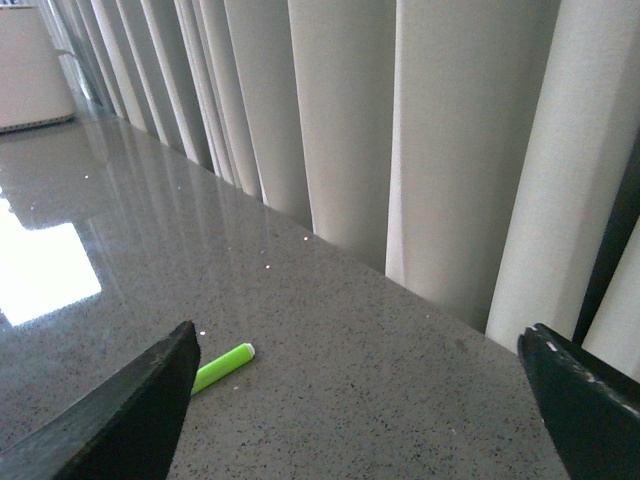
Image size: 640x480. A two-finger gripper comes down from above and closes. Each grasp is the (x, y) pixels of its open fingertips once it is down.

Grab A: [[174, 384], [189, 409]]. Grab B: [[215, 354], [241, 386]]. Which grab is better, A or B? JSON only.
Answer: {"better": "B", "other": "misses"}

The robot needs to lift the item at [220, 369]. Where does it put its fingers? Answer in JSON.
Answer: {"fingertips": [[206, 358], [252, 381]]}

